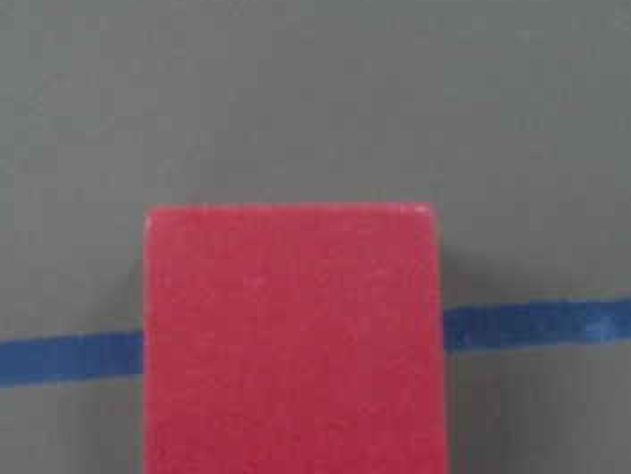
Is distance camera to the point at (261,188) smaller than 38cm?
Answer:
Yes.
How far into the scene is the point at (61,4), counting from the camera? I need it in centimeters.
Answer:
18.6cm.
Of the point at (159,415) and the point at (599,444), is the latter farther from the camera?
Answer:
Yes.
